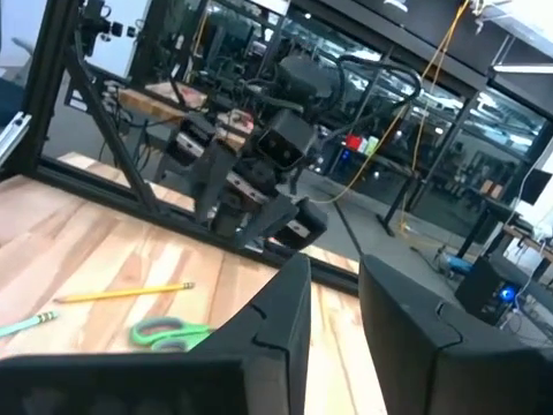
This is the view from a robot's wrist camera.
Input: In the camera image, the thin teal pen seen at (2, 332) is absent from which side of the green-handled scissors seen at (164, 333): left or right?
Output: Right.
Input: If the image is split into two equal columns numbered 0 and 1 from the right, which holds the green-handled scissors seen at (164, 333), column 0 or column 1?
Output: Column 1.
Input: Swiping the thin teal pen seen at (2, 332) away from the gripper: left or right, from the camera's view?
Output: Left.
